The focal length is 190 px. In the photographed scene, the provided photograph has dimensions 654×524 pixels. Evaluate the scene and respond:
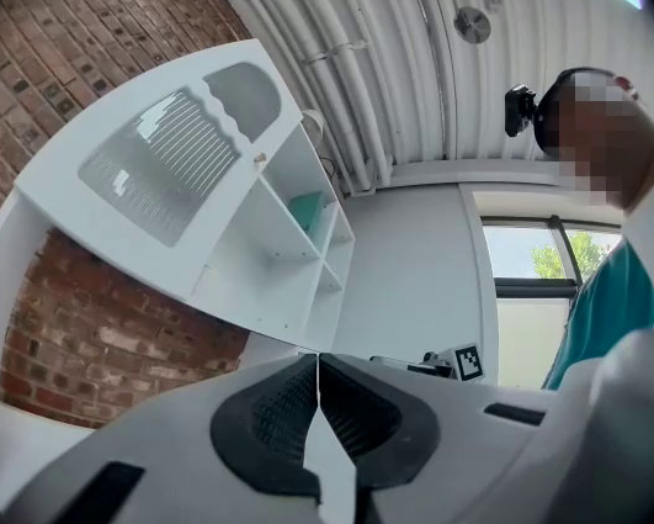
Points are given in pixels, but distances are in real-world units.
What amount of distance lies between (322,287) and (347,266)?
0.18 m

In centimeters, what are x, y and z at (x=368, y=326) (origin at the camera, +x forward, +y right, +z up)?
(109.4, 25.9, -39.2)

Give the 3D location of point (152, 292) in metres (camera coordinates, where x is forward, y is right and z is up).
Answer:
(0.406, -0.504, -0.087)

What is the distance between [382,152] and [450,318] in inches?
44.98

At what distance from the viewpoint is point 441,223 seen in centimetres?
127.2

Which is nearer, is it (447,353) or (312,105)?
(447,353)

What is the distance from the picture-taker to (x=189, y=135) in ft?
0.78

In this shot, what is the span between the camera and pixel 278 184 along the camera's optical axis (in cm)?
81.3

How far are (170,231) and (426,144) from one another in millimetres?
1848

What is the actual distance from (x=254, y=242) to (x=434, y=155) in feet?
5.59

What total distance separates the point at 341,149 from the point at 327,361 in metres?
1.46

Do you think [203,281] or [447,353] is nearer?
[447,353]

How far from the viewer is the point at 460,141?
123.4 centimetres

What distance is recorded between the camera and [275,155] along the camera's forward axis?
27.08 inches

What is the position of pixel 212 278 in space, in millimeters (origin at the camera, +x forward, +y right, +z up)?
(308, -212, -29)

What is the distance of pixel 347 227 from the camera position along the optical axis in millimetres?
985

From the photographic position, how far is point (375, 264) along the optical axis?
130.2 cm

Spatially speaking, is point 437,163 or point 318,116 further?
point 437,163

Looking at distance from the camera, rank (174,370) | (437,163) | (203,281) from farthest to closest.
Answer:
1. (437,163)
2. (174,370)
3. (203,281)

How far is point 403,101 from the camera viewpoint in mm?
1119

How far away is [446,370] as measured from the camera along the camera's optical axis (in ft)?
0.79

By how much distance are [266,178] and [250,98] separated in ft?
1.32

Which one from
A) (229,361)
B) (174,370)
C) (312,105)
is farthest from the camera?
(312,105)
